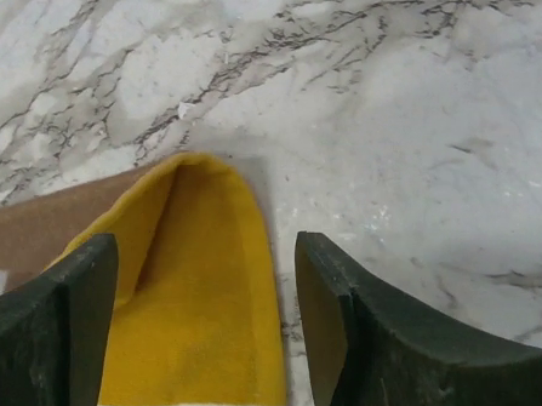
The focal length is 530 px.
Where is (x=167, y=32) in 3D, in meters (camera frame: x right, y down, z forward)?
(-0.054, -0.090, 0.269)

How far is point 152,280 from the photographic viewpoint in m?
0.259

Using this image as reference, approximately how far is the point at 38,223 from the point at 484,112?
241 mm

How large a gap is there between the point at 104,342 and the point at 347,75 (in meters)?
0.151

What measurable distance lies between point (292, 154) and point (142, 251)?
0.283 feet

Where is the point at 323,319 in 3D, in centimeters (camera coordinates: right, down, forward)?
(1.1, 2.4, 11.3)

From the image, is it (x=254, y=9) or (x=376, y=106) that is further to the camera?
(x=254, y=9)

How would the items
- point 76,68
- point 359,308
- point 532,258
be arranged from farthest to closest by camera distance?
1. point 76,68
2. point 532,258
3. point 359,308

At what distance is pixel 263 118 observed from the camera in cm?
24.3

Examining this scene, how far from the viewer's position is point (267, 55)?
0.243 meters

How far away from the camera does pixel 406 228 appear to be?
0.702 ft

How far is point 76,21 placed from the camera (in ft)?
0.981

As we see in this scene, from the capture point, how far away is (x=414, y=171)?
21.3cm

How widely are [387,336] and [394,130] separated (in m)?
0.150

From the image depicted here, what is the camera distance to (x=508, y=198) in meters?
0.198

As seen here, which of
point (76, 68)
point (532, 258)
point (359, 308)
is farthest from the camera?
point (76, 68)

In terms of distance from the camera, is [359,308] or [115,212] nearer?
[359,308]

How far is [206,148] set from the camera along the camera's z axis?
25.6 cm

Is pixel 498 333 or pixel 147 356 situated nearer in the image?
pixel 498 333

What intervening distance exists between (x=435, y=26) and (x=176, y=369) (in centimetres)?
19.3

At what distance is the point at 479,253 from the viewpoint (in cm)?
20.2

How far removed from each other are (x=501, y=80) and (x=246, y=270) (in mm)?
130

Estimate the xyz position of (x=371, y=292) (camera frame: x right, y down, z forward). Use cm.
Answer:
(1.8, 1.6, 9.9)
